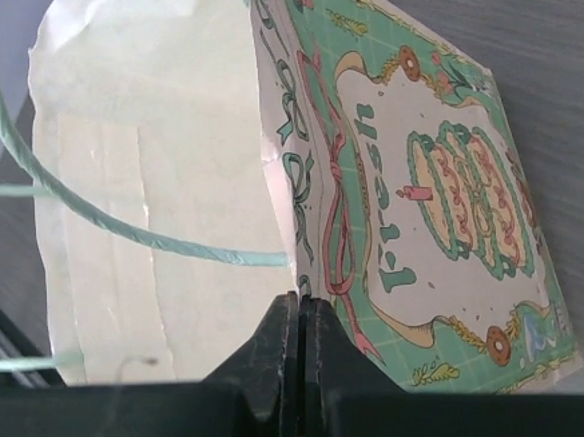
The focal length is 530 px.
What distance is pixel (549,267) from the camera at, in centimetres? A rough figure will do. 34 centimetres.
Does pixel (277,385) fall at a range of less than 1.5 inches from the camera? Nope
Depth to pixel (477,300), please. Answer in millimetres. Estimated at 234 millimetres.
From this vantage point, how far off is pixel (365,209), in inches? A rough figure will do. Looks like 8 inches.
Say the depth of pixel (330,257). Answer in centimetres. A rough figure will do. It's 16 centimetres away.
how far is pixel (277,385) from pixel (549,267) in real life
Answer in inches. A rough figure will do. Estimated: 12 inches.
